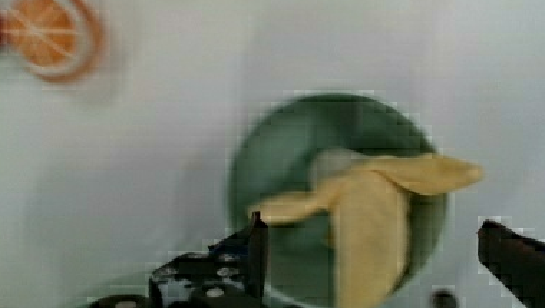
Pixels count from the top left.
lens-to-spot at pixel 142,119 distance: 12.5 inches
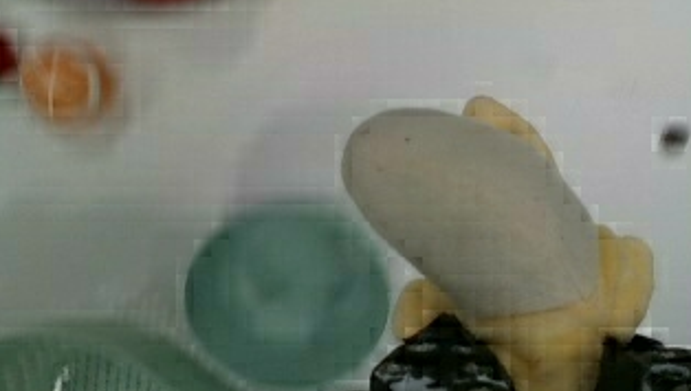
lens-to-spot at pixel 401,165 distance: 6.6 inches
